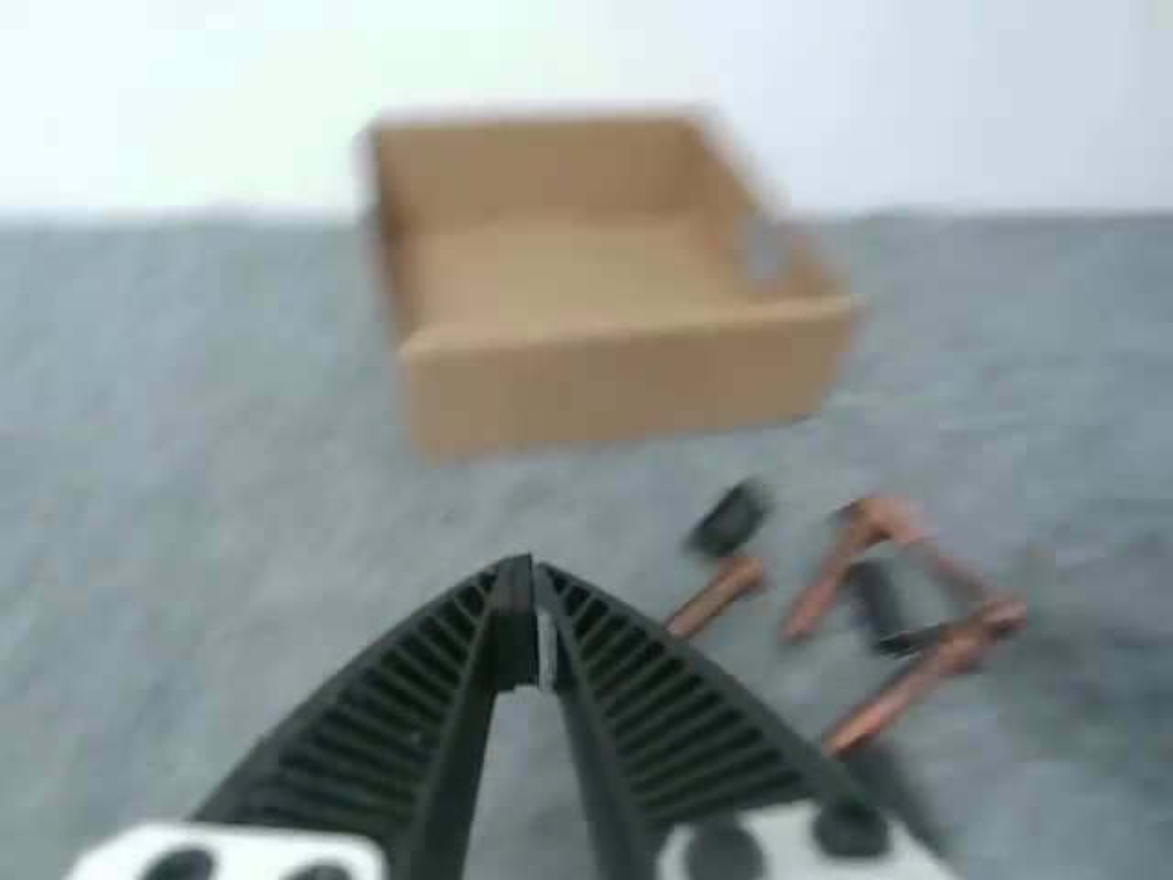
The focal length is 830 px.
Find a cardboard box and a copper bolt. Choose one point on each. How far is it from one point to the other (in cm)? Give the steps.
Cardboard box: pixel (592, 285), depth ≈ 44.7 cm
Copper bolt: pixel (739, 576), depth ≈ 30.6 cm
Offset in the image plane ≈ 14.4 cm
Depth offset = 44.7 - 30.6 = 14.1 cm
Total distance = √(offset in the image plane² + depth offset²) = √(14.4² + 14.1²) = 20.2 cm
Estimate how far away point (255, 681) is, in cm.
27.4
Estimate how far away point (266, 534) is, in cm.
31.5
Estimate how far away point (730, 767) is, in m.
0.083
